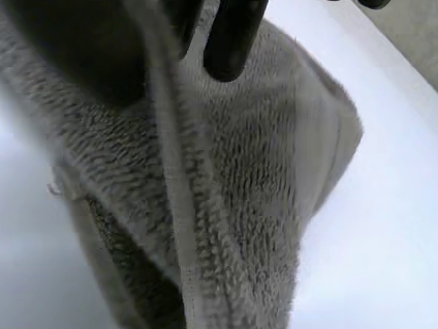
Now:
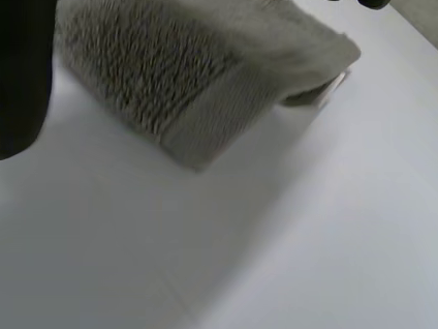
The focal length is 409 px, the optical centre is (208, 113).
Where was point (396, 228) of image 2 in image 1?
out of view
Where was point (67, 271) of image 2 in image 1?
out of view
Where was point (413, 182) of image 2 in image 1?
out of view
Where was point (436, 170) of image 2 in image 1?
out of view
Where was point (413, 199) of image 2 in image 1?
out of view
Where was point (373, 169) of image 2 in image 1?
out of view
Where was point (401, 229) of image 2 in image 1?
out of view
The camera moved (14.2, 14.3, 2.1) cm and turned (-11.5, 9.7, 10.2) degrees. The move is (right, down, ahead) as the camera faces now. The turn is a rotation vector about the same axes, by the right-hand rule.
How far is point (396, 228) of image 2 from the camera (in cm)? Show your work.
Match in image 1: out of view, so can't triangulate
Depth by eye: about 32.5 cm
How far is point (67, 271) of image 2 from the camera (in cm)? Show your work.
Match in image 1: out of view, so can't triangulate
Depth by eye: about 21.6 cm
